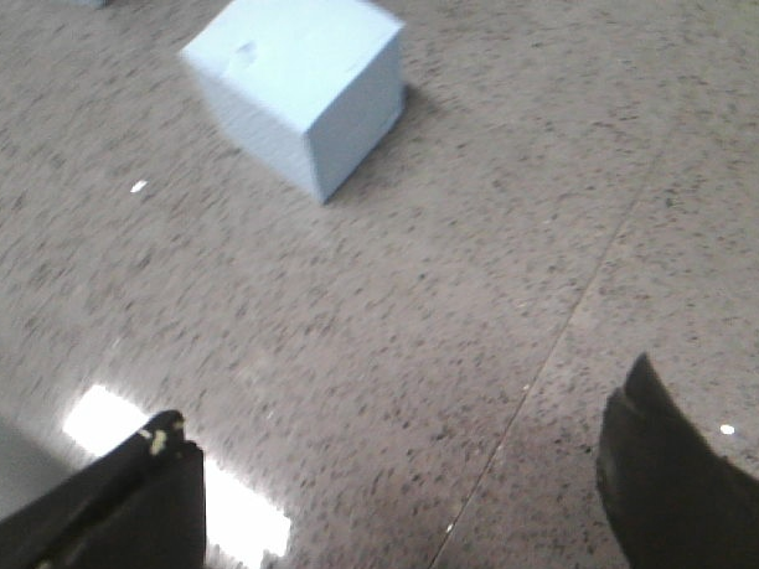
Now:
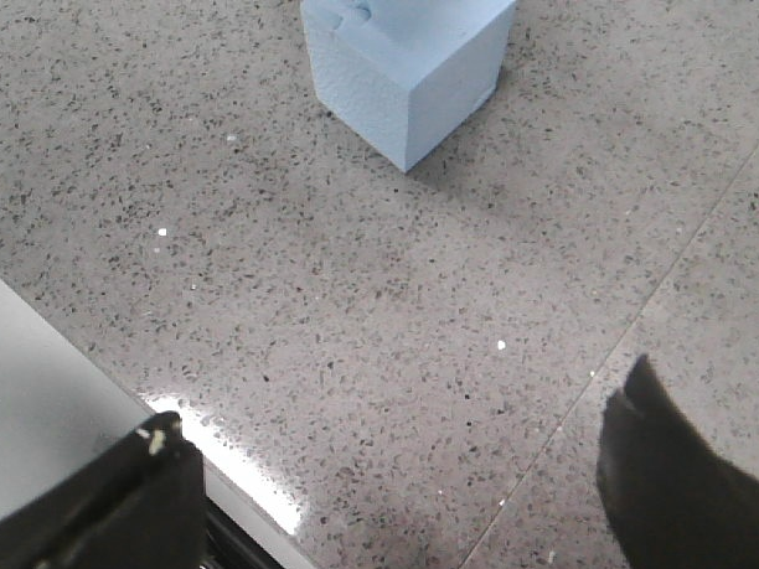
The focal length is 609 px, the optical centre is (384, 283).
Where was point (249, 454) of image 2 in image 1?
hidden
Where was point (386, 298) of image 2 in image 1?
[316, 333]
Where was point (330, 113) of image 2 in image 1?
[238, 150]
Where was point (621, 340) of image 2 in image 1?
[553, 351]
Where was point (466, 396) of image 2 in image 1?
[404, 426]
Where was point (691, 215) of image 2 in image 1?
[610, 217]
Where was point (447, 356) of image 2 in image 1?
[382, 386]
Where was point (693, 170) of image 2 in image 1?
[608, 172]
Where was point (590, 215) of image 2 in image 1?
[511, 228]
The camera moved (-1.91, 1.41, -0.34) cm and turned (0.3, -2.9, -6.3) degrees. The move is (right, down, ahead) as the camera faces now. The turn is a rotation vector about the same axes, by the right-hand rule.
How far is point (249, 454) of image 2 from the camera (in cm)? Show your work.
Same point in image 1: hidden, so can't triangulate
Depth by eye ≈ 23.6 cm
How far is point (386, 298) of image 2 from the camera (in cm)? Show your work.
Same point in image 1: (316, 333)
Lens distortion: small
Without the rotation = (316, 333) rotated by (-0.3, 2.9, 6.3) degrees = (342, 330)
Shift in x = 342 − 386 = -44 px
Pixels from centre = 342 − 384 = -42 px
Depth = (focal length × move right − pixels from centre × move ahead) ÷ shift = (609 × (-1.91) − (-42) × (-0.34)) ÷ (-44) = (-1163.19 − 14.28) ÷ (-44) = -1177.47 ÷ (-44) = 26.8 cm
